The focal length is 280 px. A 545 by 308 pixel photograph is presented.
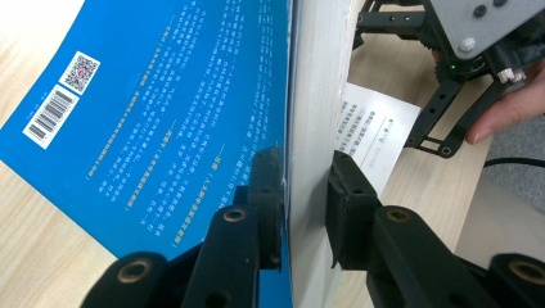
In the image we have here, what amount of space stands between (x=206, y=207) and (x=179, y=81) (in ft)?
0.353

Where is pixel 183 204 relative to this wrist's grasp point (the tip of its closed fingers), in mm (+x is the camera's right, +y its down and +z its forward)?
(-79, 31, 102)

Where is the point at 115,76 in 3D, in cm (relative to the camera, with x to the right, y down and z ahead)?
(-13.5, -6.7, 23.8)

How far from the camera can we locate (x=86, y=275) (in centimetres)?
20.5

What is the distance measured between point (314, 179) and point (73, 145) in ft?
0.724

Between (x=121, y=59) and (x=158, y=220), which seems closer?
(x=158, y=220)

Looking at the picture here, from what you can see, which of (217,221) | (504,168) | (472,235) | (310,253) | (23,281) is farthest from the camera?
(504,168)

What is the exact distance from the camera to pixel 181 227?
212mm

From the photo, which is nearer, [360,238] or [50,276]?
[360,238]

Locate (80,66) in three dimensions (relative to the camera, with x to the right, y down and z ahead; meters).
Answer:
(-0.166, -0.076, 0.239)

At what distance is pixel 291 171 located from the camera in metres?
0.087

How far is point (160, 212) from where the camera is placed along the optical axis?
0.215 m

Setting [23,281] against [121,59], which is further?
[121,59]

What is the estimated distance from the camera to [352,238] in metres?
0.080

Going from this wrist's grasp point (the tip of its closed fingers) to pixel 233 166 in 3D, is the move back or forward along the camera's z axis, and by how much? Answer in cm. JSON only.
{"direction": "forward", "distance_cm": 10.2}

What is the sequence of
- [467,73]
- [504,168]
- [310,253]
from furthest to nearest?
[504,168] > [467,73] > [310,253]

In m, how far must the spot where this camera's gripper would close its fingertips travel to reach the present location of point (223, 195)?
0.112

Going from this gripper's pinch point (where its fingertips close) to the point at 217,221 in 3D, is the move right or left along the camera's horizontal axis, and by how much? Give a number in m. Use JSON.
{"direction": "left", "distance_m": 0.023}

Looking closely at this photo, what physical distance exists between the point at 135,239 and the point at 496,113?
0.869 feet

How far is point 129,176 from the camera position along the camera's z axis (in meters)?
0.221

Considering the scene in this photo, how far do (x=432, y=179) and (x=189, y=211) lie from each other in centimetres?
20.3

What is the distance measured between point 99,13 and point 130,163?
0.143 meters

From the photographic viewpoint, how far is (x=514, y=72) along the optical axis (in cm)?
15.9

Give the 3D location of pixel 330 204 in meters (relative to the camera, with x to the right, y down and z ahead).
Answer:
(0.019, 0.016, 0.090)

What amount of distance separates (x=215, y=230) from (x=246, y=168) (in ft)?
0.478

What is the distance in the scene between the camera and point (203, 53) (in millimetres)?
235

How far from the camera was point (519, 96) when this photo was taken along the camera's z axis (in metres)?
0.171
